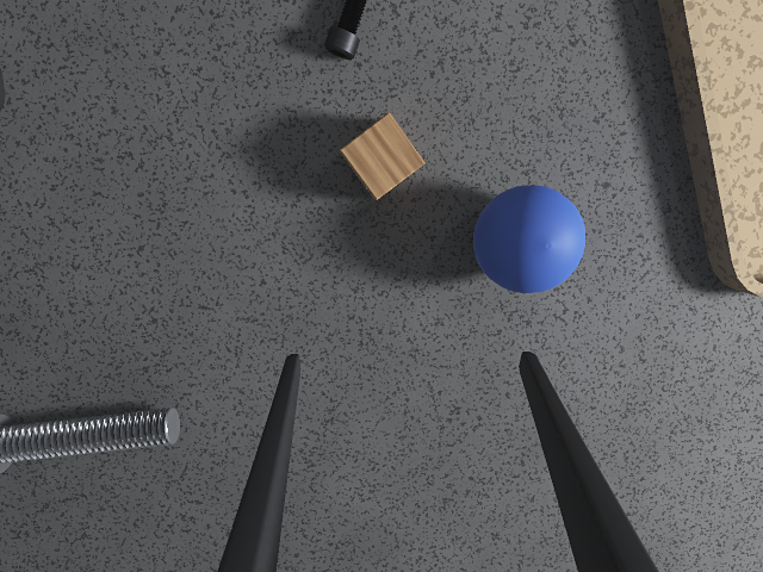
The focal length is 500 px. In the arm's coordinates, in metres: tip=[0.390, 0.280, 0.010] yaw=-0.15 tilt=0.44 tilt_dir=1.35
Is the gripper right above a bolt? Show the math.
Bolt: at (346, 31)
Spot straight below the gripper: (387, 292)
Offset right in the picture ≈ -0.017 m
Offset up in the picture ≈ 0.104 m
Picture right, in the arm's axes = (cos(yaw), sin(yaw)) = (cos(-0.15), sin(-0.15)) = (0.989, -0.149)
Picture up, in the arm's axes = (-sin(yaw), cos(yaw)) = (0.149, 0.989)
Move = offset right * picture right + offset up * picture up = -0.017 * (0.989, -0.149) + 0.104 * (0.149, 0.989) = (-0.001, 0.105) m
Goal = tip + move = (0.390, 0.280) + (-0.001, 0.105) = (0.389, 0.385) m
Distance to move = sqrt((-0.001)^2 + 0.105^2) = 0.105 m
Lined up (within 0.02 m)? 0.105 >= 0.02, so no
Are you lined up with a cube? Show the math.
Cube: at (382, 156)
Spot straight below the gripper: (387, 292)
Offset right in the picture ≈ -0.004 m
Offset up in the picture ≈ 0.057 m
Picture right, in the arm's axes = (cos(yaw), sin(yaw)) = (cos(-0.15), sin(-0.15)) = (0.989, -0.149)
Picture up, in the arm's axes = (-sin(yaw), cos(yaw)) = (0.149, 0.989)
Move = offset right * picture right + offset up * picture up = -0.004 * (0.989, -0.149) + 0.057 * (0.149, 0.989) = (0.005, 0.057) m
Goal = tip + move = (0.390, 0.280) + (0.005, 0.057) = (0.395, 0.337) m
Distance to move = sqrt(0.005^2 + 0.057^2) = 0.057 m
Lined up (within 0.02 m)? 0.057 >= 0.02, so no
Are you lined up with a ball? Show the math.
Ball: at (529, 238)
Spot straight below the gripper: (387, 292)
Offset right in the picture ≈ 0.048 m
Offset up in the picture ≈ 0.028 m
Picture right, in the arm's axes = (cos(yaw), sin(yaw)) = (cos(-0.15), sin(-0.15)) = (0.989, -0.149)
Picture up, in the arm's axes = (-sin(yaw), cos(yaw)) = (0.149, 0.989)
Move = offset right * picture right + offset up * picture up = 0.048 * (0.989, -0.149) + 0.028 * (0.149, 0.989) = (0.052, 0.021) m
Goal = tip + move = (0.390, 0.280) + (0.052, 0.021) = (0.442, 0.301) m
Distance to move = sqrt(0.052^2 + 0.021^2) = 0.056 m
Lined up (within 0.02 m)? 0.056 >= 0.02, so no
